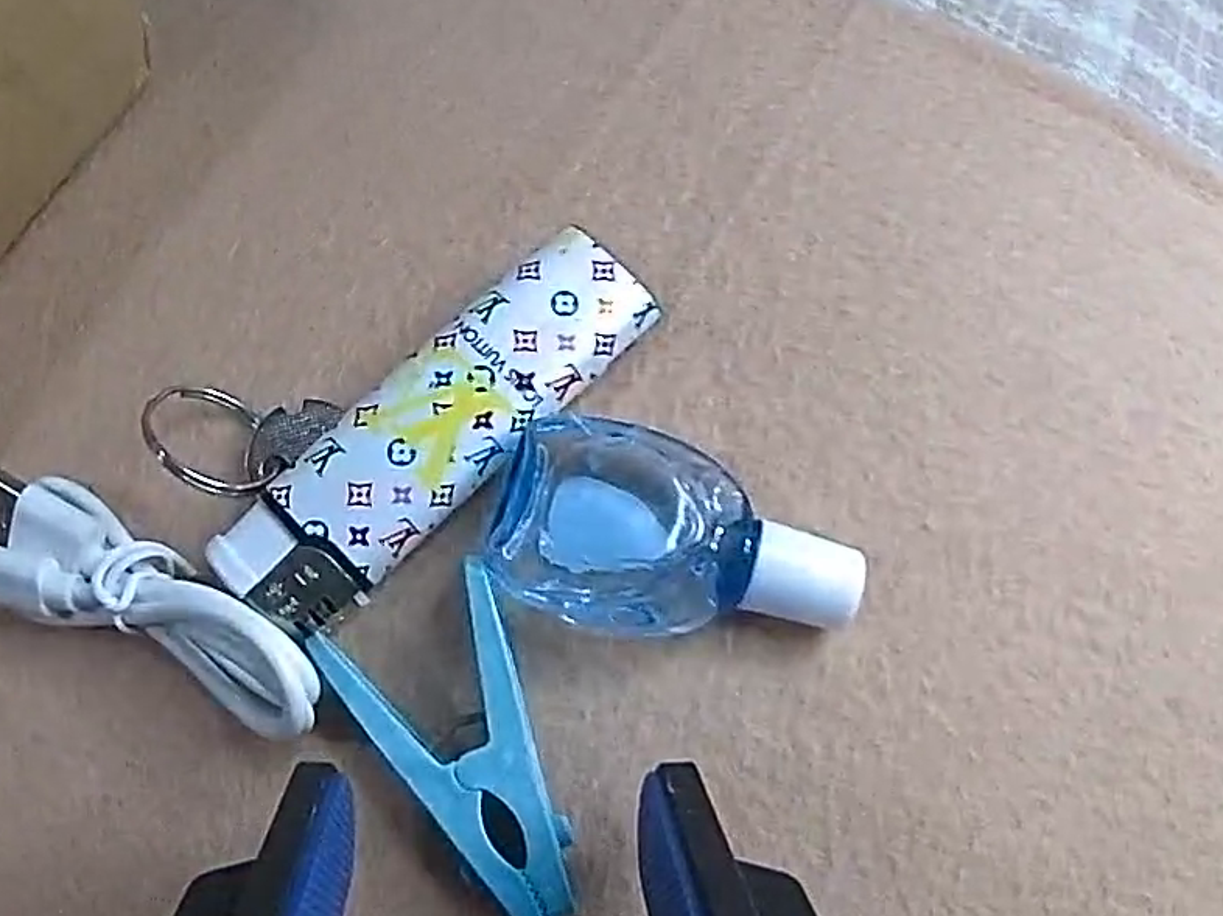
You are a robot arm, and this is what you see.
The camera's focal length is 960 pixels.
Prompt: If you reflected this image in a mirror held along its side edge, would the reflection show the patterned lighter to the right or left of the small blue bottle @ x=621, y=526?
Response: right

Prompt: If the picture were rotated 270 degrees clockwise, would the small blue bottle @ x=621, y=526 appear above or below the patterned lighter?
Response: above

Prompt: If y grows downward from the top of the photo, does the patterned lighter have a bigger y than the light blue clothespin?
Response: no

